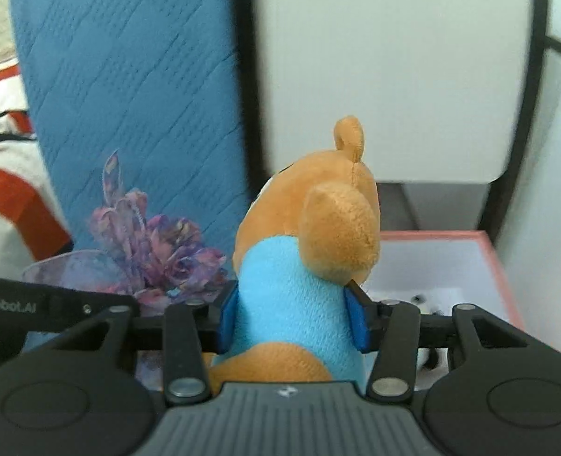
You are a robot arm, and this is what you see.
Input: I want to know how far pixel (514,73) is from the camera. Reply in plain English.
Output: Relative to the camera, pixel (514,73) sits at a depth of 11.5 in.
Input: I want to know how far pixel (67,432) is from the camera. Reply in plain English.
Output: Relative to the camera, pixel (67,432) sits at a depth of 1.7 in.
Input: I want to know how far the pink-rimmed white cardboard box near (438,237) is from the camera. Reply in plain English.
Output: Relative to the camera, the pink-rimmed white cardboard box near (438,237) sits at a depth of 16.4 in.
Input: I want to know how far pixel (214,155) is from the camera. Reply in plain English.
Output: Relative to the camera, pixel (214,155) sits at a depth of 15.9 in.
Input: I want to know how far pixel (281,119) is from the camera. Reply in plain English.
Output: Relative to the camera, pixel (281,119) sits at a depth of 14.0 in.
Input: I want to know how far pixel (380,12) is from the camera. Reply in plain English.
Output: Relative to the camera, pixel (380,12) sits at a depth of 10.8 in.
